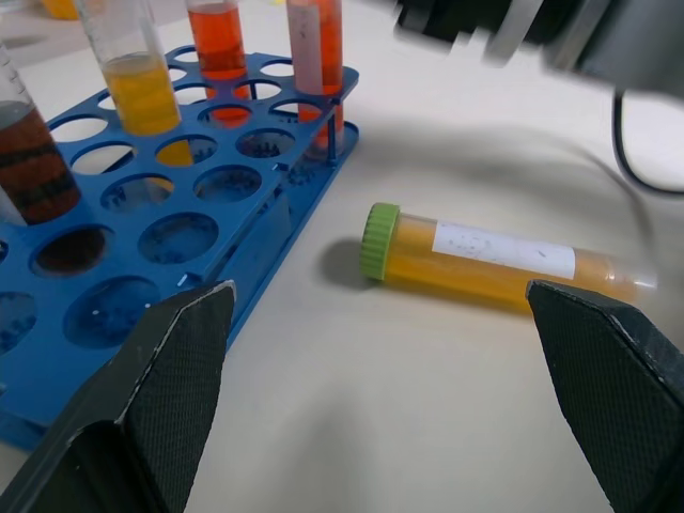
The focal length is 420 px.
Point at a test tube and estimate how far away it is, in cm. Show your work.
Position in the image: (409, 251)
Edge pixels: (499, 305), (515, 237)
Span in the image = √((515 − 499)² + (305 − 237)²) = 70 px
True span ≈ 3.0 cm
Distance = focal length × true span ÷ span in the image = 420 × 3.0 ÷ 70 = 18.0 cm
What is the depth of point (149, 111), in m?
0.204
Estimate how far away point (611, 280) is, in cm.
17.3
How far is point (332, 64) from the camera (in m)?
0.234
